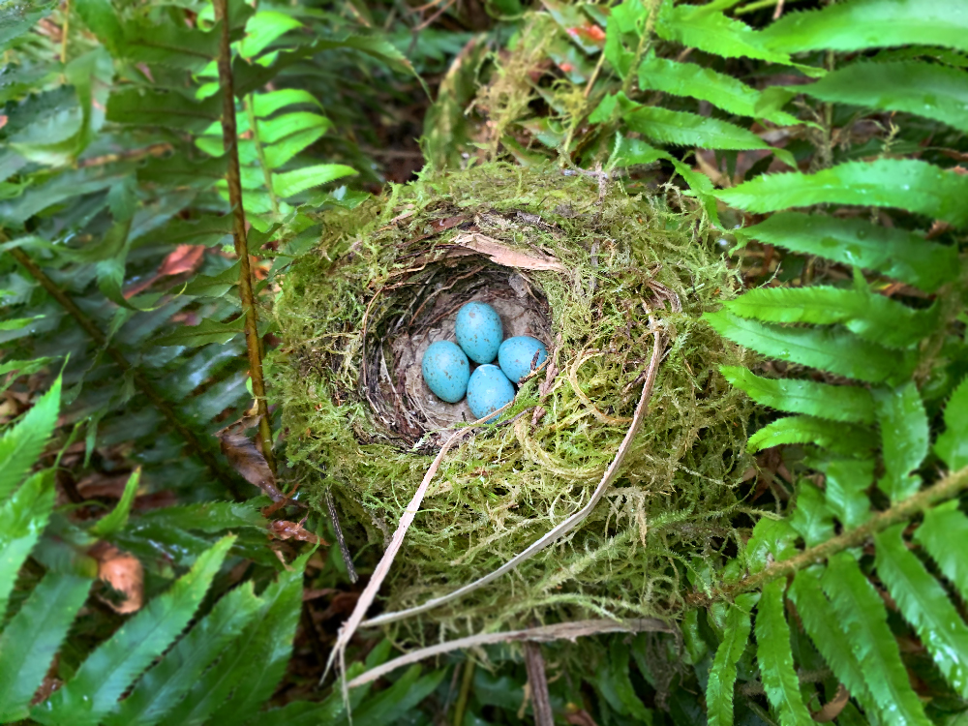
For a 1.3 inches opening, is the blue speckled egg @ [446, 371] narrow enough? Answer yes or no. Yes.
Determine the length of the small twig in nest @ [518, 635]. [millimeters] Maybe 118 millimeters.
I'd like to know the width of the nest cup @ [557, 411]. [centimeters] Something like 17.9 centimeters.
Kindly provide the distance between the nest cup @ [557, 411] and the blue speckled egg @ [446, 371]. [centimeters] Straight line: 9.6 centimeters.
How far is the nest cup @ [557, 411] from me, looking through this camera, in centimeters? That's 27.2 centimeters.
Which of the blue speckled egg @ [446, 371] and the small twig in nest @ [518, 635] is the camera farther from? The blue speckled egg, I'd say.
